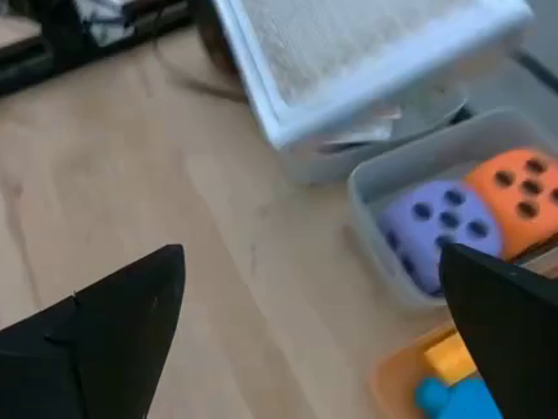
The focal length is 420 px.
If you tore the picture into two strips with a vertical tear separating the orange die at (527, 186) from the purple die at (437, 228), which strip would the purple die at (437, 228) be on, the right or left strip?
left
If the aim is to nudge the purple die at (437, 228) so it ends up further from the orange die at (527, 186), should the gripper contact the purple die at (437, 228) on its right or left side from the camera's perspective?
right
